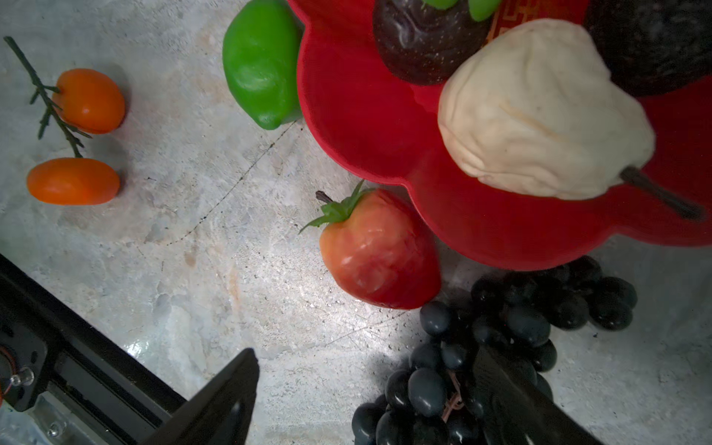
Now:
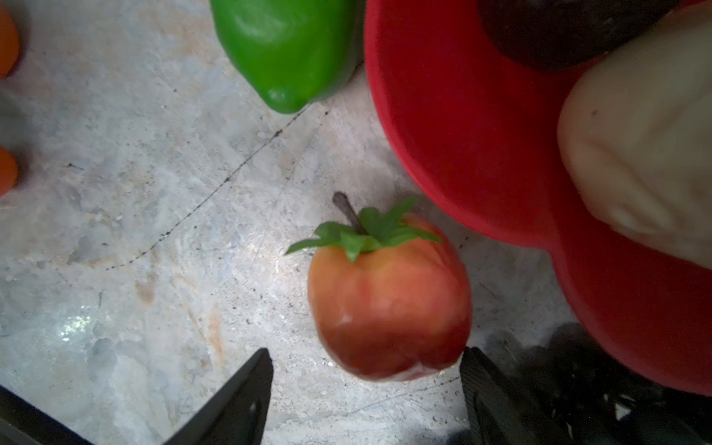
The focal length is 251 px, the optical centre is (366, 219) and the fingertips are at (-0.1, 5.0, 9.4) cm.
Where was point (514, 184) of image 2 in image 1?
[398, 155]
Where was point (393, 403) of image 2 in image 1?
[358, 335]
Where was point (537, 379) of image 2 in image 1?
[459, 305]
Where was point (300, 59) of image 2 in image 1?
[272, 96]
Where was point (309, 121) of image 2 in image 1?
[291, 135]
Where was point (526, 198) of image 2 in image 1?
[404, 162]
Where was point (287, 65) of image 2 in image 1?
[266, 101]
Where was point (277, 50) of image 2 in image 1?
[259, 93]
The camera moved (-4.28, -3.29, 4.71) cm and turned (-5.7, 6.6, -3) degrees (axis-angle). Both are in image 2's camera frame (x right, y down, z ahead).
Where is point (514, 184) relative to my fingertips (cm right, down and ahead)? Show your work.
In image 1: (398, 155)
Lens distortion: small
Corrected for the turn = (398, 155) rotated by (5.7, -6.6, 3) degrees = (373, 129)
Parallax in x = 373 - 514 = -141 px
Pixels from centre = 373 - 366 = 7 px
Depth = (focal length · move right - pixels from centre · move ahead) / parallax = (251 · (-4.28) - 7 · 4.71) / (-141) = (-1074.28 - 32.97) / (-141) = -1107.25 / (-141) = 7.9 cm
Right of the camera = (x - centre x) · depth / focal length = (514 - 366) · 7.9 / 251 = 4.7 cm
Down from the camera = (y - centre y) · depth / focal length = (184 - 219) · 7.9 / 251 = -1.1 cm
Offset = (right, down, depth) - fingertips = (4.7, -1.1, 7.9) - (-0.1, 5.0, 9.4) = (4.8, -6.1, -1.5) cm
Between the fingers? no
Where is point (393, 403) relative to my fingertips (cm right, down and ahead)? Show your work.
In image 1: (358, 335)
Lens distortion: small
Corrected for the turn = (358, 335) rotated by (5.7, -6.6, 3) degrees = (324, 306)
Parallax in y = 306 - 403 = -97 px
Pixels from centre = 306 - 219 = 87 px
Depth = (focal length · move down - pixels from centre · move ahead) / parallax = (251 · (-3.29) - 87 · 4.71) / (-97) = (-825.79 - 409.77) / (-97) = -1235.56 / (-97) = 12.7 cm
Right of the camera ≈ 1.4 cm
Down from the camera ≈ 8.7 cm
Offset = (right, down, depth) - fingertips = (1.4, 8.7, 12.7) - (-0.1, 5.0, 9.4) = (1.5, 3.7, 3.3) cm
Between the fingers? no
